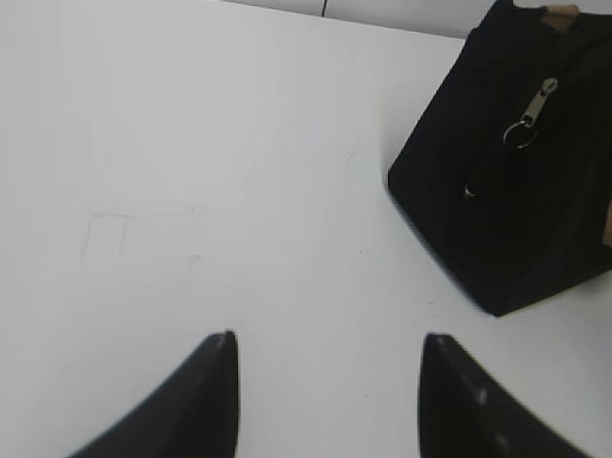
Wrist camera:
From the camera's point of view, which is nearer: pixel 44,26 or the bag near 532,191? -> bag near 532,191
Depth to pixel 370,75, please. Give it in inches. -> 26
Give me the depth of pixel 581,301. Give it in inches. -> 18
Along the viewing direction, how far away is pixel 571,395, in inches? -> 16
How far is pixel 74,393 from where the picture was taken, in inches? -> 14
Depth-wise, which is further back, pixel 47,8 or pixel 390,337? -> pixel 47,8
